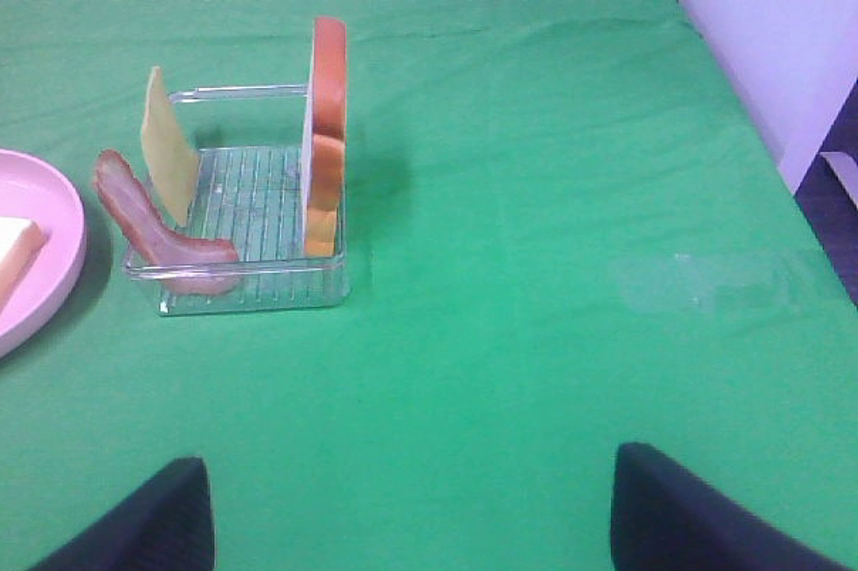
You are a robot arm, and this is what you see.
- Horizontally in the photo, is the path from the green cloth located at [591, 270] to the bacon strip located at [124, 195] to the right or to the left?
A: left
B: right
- A: left
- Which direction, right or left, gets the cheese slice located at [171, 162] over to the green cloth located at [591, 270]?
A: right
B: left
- A: right
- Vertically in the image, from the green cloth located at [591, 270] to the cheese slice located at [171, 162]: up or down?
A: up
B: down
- A: up
